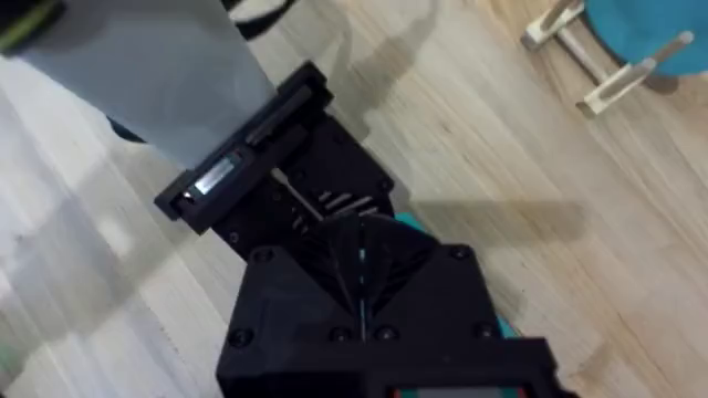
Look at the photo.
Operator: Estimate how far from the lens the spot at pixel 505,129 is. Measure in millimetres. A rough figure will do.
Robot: Approx. 319 mm
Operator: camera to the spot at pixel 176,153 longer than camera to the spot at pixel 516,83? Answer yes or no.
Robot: No
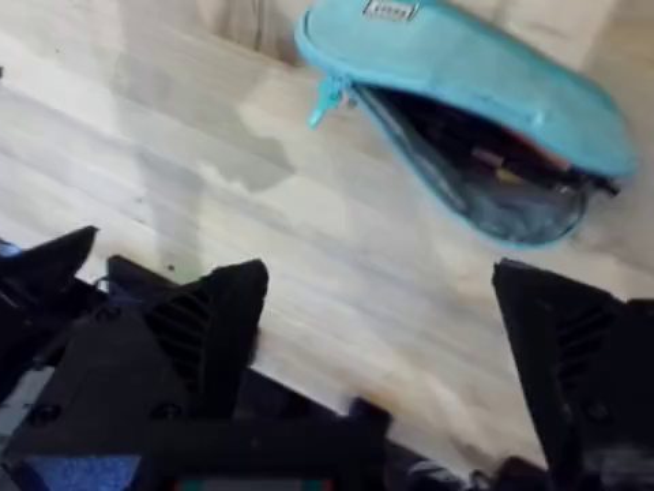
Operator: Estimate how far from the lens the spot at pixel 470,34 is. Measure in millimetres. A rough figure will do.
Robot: Approx. 305 mm
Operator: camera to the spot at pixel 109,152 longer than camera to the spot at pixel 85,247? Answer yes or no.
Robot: Yes
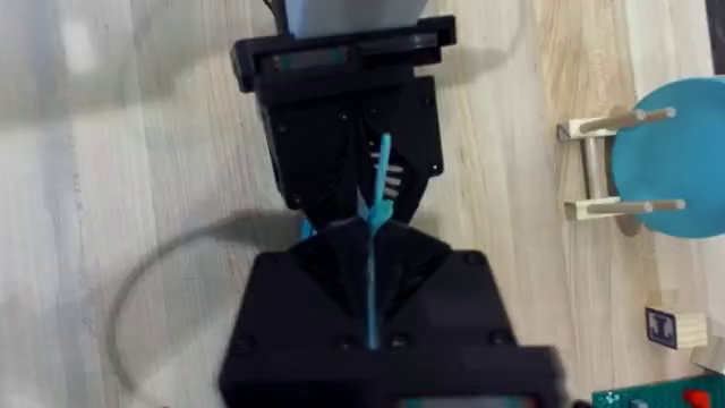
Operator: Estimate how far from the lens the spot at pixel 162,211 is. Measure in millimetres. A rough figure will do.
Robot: Approx. 295 mm
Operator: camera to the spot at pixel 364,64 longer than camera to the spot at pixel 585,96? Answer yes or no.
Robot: No
